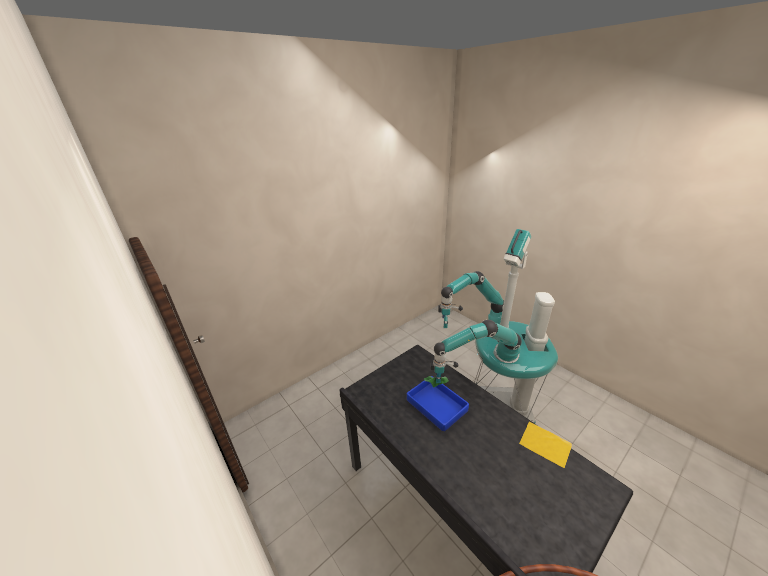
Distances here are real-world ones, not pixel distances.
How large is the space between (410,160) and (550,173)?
120.2cm

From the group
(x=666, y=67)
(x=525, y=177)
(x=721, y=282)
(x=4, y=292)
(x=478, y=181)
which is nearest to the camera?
(x=4, y=292)

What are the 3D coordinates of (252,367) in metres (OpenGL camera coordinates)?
(-1.111, -0.672, -2.770)

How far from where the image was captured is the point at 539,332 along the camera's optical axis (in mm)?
2135

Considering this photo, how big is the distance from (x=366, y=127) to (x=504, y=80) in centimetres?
121.9

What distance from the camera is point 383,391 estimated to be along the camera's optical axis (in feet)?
6.72

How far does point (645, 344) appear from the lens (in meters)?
2.58

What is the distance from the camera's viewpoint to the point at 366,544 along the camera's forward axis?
199.4cm

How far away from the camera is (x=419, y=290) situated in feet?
12.72

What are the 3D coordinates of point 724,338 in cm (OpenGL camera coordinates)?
(228.2, -33.8, -219.8)

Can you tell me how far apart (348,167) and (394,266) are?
115.8cm

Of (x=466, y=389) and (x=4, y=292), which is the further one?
(x=466, y=389)

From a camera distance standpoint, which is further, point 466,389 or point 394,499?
point 394,499

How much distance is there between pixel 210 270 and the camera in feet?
7.41

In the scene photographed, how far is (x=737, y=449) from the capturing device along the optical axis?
7.724ft

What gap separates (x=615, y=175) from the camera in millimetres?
2352

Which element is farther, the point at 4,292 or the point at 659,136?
the point at 659,136

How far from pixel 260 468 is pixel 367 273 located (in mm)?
1844

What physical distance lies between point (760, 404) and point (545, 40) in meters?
2.90

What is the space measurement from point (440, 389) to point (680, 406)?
2.03m

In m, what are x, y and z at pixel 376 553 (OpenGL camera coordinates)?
(-0.045, -1.581, -1.953)

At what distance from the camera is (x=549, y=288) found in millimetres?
3041

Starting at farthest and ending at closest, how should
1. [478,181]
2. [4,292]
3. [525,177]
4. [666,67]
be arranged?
1. [478,181]
2. [525,177]
3. [666,67]
4. [4,292]
